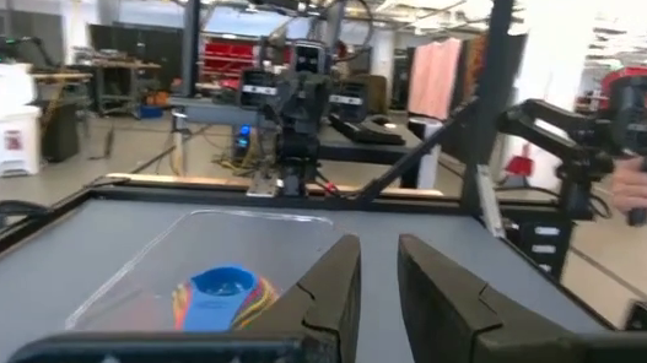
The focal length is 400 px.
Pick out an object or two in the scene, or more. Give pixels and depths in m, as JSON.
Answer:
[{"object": "cups", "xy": [220, 294], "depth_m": 0.326}]

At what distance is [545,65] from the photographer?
4039 mm

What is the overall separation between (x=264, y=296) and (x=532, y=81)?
14.979ft

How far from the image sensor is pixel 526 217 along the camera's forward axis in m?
0.817

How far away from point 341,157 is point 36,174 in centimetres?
384.1

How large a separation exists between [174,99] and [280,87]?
2.510 ft

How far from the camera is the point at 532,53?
161.34 inches

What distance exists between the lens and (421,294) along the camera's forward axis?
0.081 metres

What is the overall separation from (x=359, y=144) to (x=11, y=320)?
0.961m

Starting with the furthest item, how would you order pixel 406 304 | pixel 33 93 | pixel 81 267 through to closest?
1. pixel 33 93
2. pixel 81 267
3. pixel 406 304

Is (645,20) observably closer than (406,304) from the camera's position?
No

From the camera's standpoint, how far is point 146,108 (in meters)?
5.496

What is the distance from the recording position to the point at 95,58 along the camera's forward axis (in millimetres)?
5100

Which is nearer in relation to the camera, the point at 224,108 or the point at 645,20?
the point at 224,108

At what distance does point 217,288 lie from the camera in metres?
0.338

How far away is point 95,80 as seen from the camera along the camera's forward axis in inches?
205.46

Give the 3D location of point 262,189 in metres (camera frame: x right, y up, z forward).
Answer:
(-0.120, -0.016, 0.793)

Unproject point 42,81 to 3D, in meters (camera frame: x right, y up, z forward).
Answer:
(-3.152, 1.124, 4.599)
